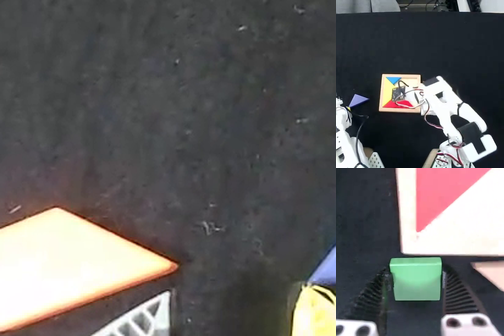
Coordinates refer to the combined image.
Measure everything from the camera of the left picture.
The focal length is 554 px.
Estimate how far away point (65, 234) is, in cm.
15.6
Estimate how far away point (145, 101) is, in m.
0.158
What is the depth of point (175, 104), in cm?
15.7
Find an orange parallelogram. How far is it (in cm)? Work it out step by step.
Position in the image: (36, 266)
Edges: (18, 221), (52, 314)
Size in the image = √((52 - 18)² + (314 - 221)²) = 99 px
Real size ≈ 2.8 cm
Depth = focal length × real size / size in the image = 554 × 2.8 / 99 = 15.7 cm
